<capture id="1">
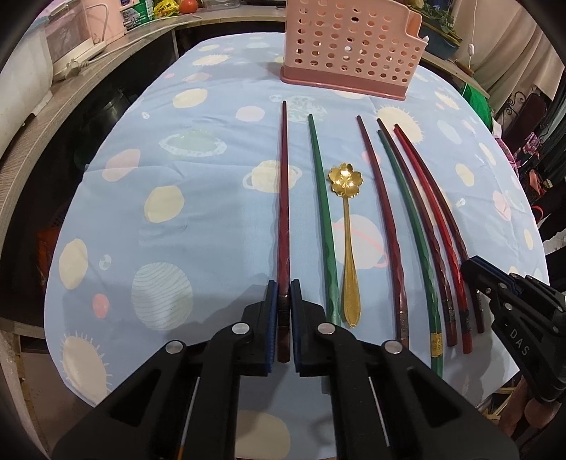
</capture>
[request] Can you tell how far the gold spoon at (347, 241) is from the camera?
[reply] roughly 5.8 inches
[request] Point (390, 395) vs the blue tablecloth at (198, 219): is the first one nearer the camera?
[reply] yes
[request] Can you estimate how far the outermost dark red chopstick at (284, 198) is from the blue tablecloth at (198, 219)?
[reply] roughly 2.5 inches
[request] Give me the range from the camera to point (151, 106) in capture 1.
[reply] roughly 8.2 inches
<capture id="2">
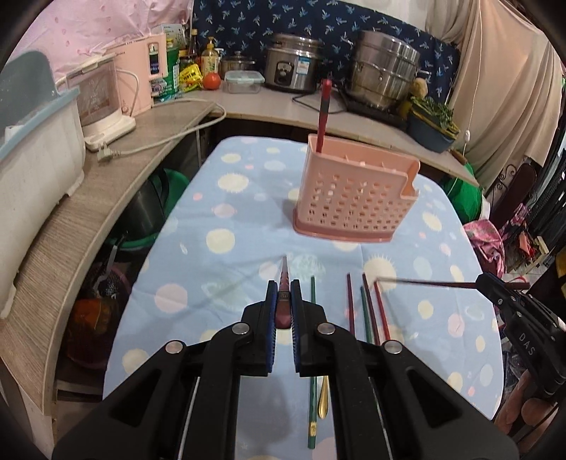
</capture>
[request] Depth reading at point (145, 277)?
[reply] roughly 10.4 inches
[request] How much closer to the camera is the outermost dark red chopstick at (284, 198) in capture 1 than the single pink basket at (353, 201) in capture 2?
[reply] 5.5 inches
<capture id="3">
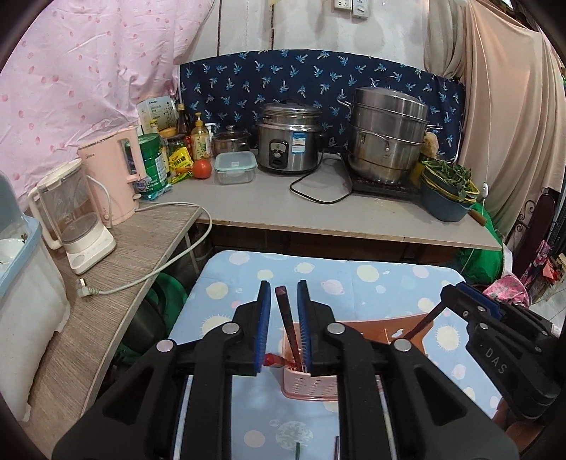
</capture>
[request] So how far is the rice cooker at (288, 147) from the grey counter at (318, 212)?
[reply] roughly 10.8 inches
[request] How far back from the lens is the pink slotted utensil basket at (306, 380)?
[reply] roughly 7.5 inches
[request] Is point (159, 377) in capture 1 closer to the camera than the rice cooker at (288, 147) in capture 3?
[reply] yes
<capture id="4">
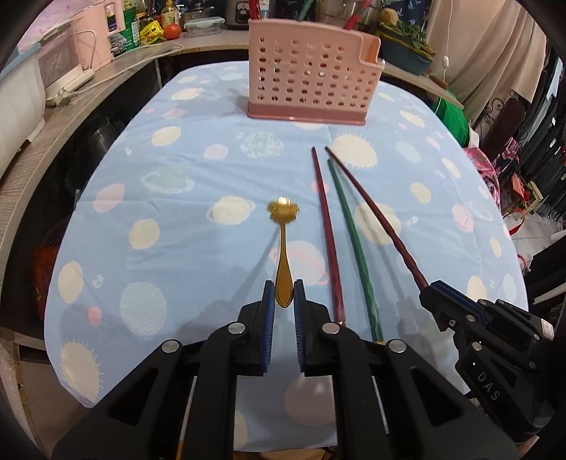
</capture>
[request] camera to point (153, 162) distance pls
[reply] roughly 8.8 inches
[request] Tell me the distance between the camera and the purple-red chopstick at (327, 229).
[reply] roughly 7.7 inches
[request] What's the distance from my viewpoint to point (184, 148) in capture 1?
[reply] roughly 6.9 inches
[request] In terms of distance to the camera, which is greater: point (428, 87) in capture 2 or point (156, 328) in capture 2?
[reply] point (428, 87) in capture 2
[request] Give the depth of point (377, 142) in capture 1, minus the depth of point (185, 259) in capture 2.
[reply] -3.9 inches
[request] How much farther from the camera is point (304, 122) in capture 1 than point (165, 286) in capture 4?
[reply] 1.6 inches
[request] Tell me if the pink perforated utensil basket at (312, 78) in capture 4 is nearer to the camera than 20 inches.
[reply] yes
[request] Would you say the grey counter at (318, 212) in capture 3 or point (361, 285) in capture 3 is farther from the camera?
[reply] the grey counter at (318, 212) in capture 3
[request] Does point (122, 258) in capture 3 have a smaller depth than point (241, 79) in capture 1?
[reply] no
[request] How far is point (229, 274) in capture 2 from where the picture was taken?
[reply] roughly 11.5 inches
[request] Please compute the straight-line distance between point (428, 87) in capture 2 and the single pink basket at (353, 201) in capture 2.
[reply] roughly 42.6 inches
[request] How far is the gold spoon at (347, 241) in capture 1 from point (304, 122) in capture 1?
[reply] roughly 5.0 inches
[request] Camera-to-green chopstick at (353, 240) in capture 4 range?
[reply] roughly 7.7 inches
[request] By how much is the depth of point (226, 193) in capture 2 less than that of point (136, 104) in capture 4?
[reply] 4.0 inches
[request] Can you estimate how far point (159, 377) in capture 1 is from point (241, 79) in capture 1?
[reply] roughly 12.1 inches
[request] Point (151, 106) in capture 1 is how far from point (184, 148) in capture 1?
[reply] roughly 4.7 inches
